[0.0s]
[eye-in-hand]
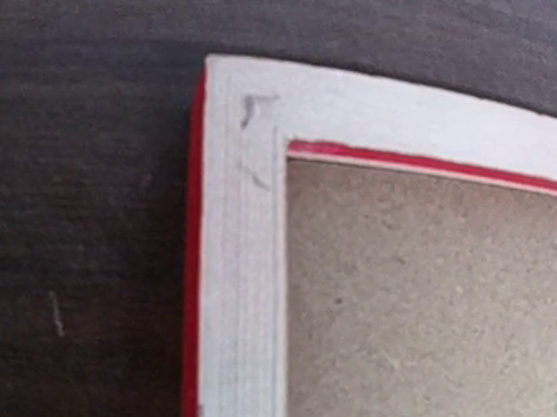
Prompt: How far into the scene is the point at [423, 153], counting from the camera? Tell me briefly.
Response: The point at [423, 153] sits 10.9 centimetres from the camera.

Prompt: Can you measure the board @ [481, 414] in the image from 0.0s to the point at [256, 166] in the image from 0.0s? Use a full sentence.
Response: The distance separating the board @ [481, 414] in the image from 0.0s and the point at [256, 166] in the image from 0.0s is roughly 7.0 centimetres.

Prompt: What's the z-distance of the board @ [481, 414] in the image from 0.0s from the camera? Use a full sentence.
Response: Along the camera's viewing axis, the board @ [481, 414] in the image from 0.0s is 10.8 centimetres out.

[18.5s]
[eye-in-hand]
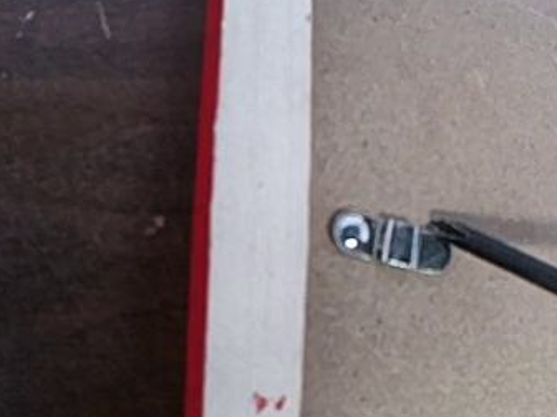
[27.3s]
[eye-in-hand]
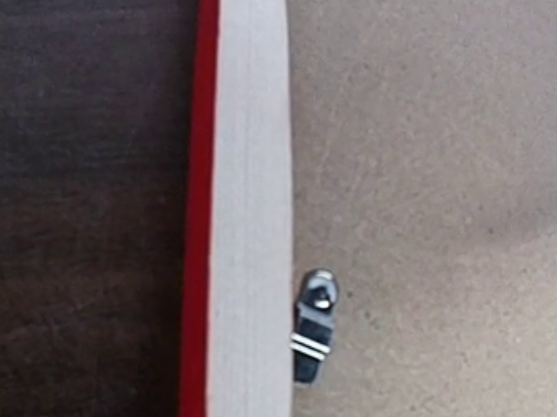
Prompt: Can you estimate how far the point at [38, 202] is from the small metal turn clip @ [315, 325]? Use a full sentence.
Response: The straight-line distance between the small metal turn clip @ [315, 325] and the point at [38, 202] is 6.0 centimetres.

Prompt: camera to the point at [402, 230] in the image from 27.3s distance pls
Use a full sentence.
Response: The z-distance from the camera to the point at [402, 230] in the image from 27.3s is 12.5 centimetres.

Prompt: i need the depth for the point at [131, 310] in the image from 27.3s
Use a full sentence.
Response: The range from the camera to the point at [131, 310] in the image from 27.3s is 10.5 centimetres.

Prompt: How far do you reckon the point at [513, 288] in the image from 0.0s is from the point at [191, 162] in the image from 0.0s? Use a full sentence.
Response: As the crow flies, the point at [513, 288] in the image from 0.0s to the point at [191, 162] in the image from 0.0s is 7.6 centimetres.

